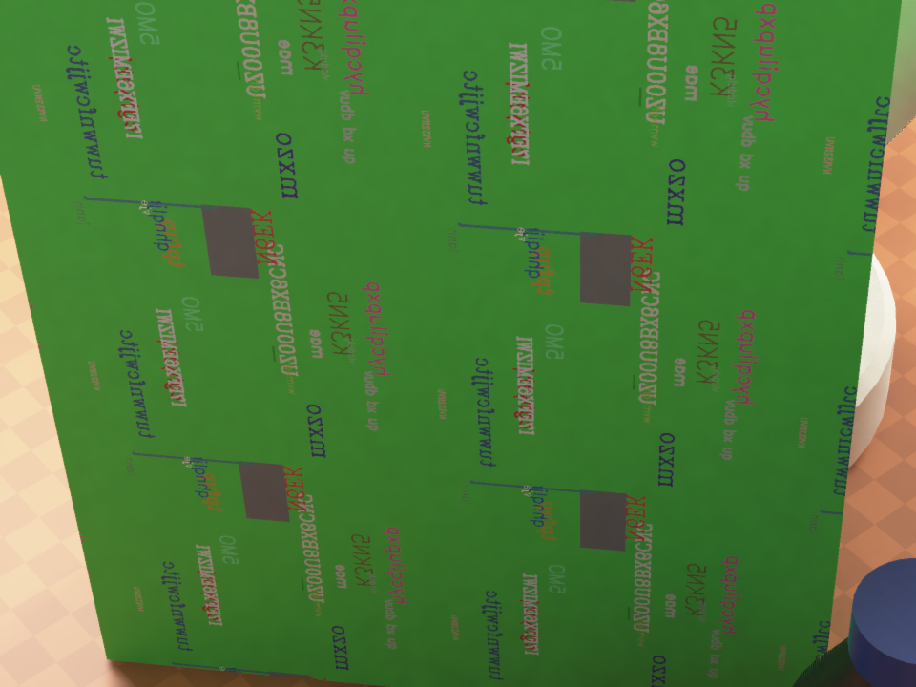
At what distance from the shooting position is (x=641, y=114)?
54.9 cm

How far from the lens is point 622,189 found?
0.566 metres

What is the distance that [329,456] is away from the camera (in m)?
0.646

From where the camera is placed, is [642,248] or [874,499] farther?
[874,499]

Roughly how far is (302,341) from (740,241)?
0.115m

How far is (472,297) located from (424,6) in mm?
87

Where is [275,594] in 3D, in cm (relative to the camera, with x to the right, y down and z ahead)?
(-5.1, 7.0, 69.0)

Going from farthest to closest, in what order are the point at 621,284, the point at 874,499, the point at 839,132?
1. the point at 874,499
2. the point at 621,284
3. the point at 839,132

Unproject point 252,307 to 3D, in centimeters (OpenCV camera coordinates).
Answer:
(-5.1, -0.9, 61.0)

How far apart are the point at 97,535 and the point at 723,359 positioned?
0.190 m

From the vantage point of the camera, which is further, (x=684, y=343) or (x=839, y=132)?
(x=684, y=343)

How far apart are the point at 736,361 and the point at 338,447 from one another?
0.110 meters

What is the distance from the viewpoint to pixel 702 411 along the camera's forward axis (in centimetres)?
61.4

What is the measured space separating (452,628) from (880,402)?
6.45 inches

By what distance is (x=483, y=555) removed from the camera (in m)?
0.665

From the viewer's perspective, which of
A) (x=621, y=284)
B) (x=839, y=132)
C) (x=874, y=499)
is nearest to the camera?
(x=839, y=132)

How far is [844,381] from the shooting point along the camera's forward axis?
599 millimetres

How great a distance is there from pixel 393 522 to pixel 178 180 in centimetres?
12.6

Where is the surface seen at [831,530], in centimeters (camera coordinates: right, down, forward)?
(9.6, 4.8, 63.8)

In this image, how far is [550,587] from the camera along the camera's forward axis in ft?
2.201

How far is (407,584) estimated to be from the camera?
0.679 metres

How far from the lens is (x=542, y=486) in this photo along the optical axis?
642 millimetres

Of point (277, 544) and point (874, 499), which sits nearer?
point (277, 544)
